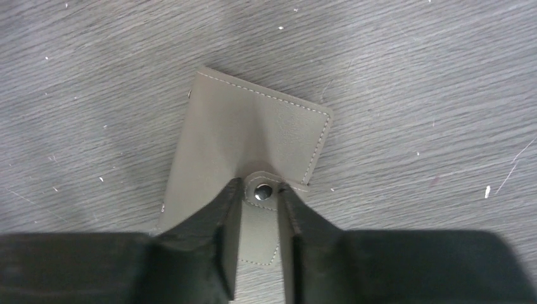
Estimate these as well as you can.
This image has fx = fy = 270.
Tool tip moves 0.04 m along its heading. Still short of the flat grey fold-over card holder near x=253, y=137 afterwards?
Answer: no
what sideways move puts the gripper in line with the flat grey fold-over card holder near x=253, y=137? Measure in metres.
Answer: 0.003 to the left
